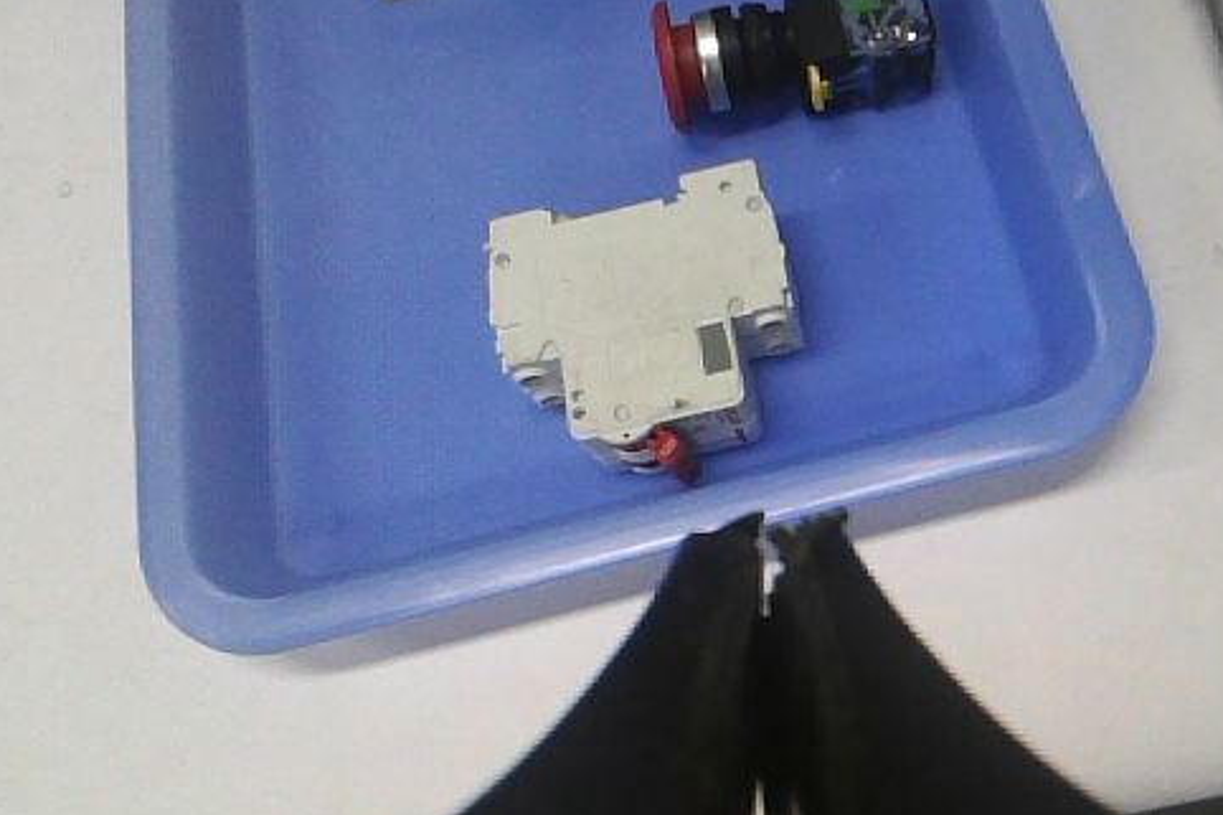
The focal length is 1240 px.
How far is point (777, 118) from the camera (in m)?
0.369
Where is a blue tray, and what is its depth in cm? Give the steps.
Position in the image: (348, 476)
Endpoints: (132, 212), (1106, 191)
Size in the image = sqrt((1106 - 132)^2 + (212 - 191)^2) = 974 px
Real size: about 26.7 cm
Distance = focal length * real size / size in the image = 1240 * 26.7 / 974 = 34.0 cm
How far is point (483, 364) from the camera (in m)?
0.352
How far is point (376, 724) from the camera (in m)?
0.324
